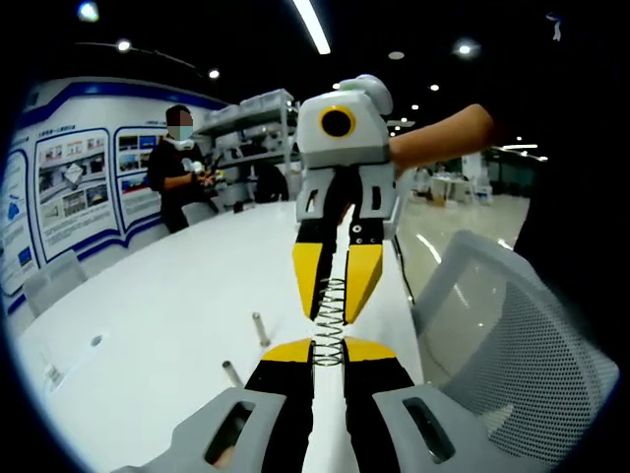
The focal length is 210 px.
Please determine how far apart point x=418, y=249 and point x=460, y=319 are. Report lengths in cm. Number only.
252.2
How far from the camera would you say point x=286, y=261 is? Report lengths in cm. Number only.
56.9
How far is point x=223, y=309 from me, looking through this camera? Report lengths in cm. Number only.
36.4
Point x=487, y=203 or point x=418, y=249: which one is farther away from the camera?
point x=487, y=203
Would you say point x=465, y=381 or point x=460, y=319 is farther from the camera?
point x=460, y=319
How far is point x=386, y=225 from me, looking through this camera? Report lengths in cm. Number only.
13.5
